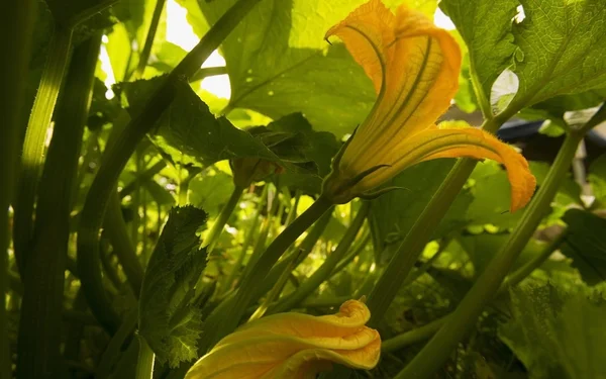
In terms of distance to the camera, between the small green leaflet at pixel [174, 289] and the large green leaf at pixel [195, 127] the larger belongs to the large green leaf.
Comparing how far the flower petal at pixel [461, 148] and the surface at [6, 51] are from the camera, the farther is the flower petal at pixel [461, 148].
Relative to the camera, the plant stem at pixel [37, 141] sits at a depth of 50.8 cm.
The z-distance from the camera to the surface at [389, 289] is 54.7 cm.
